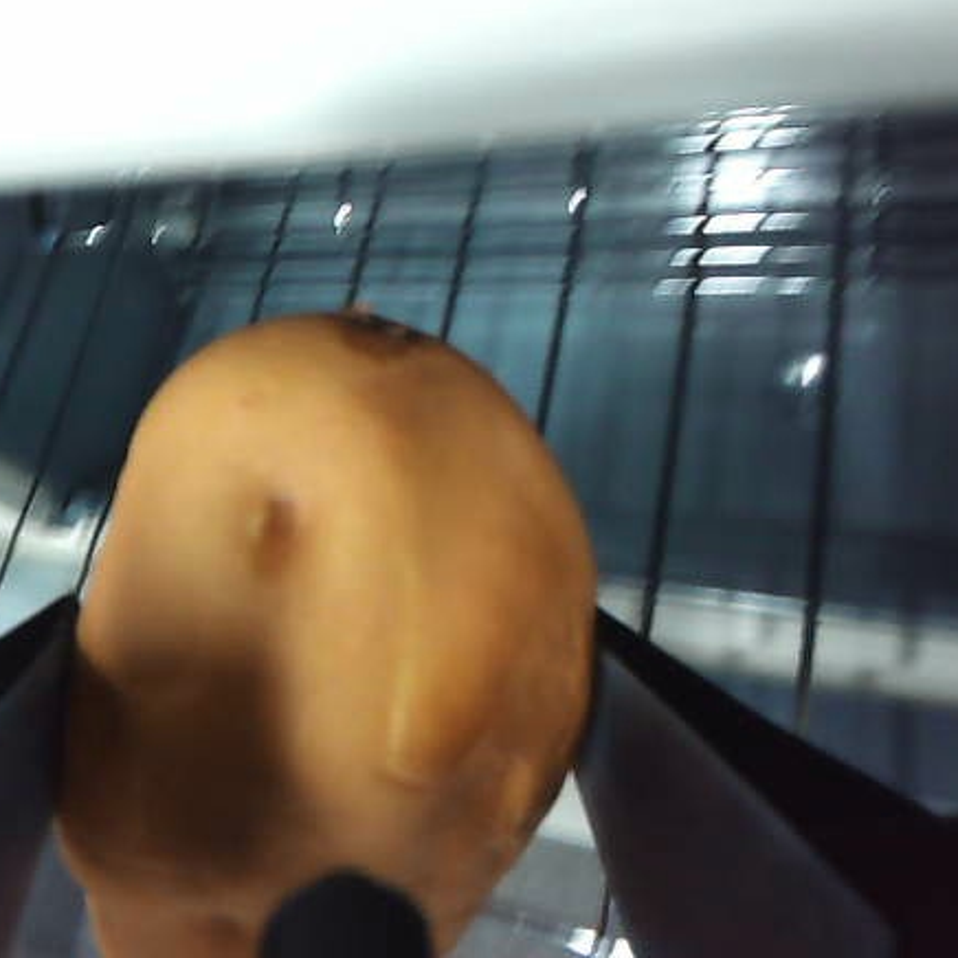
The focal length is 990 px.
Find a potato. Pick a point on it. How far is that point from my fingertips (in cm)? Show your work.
Where the fingertips would meet: at (333, 618), depth ≈ 13.4 cm
Potato: at (341, 618), depth ≈ 9.0 cm
Forward = object depth - fingertip depth = 9.0 - 13.4 = -4.4 cm
Right of the fingertips ≈ 0.1 cm
Down from the fingertips ≈ -0.9 cm
Total distance = √(forward² + right² + down²) = √((-4.4)² + 0.1² + (-0.9)²) = 4.5 cm
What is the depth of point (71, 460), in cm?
25.5
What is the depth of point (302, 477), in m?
0.093
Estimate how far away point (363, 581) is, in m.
0.090
